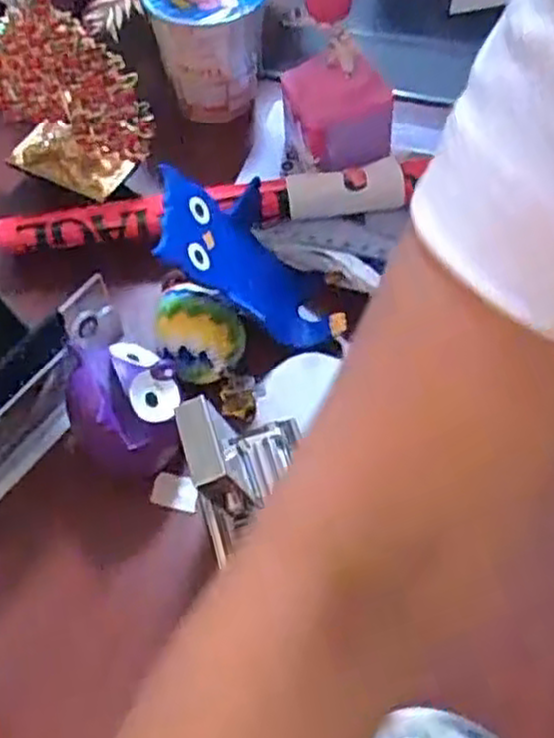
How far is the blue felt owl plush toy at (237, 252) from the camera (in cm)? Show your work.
Edge pixels: (161, 165), (327, 346)
Actual size ~ 15.8 cm
Size in the image = sqrt((327 - 161)**2 + (346 - 165)**2) = 246 px
Focal length ~ 780 px
Distance from the camera = focal length * actual size / size in the image = 780 * 15.8 / 246 = 50.1 cm
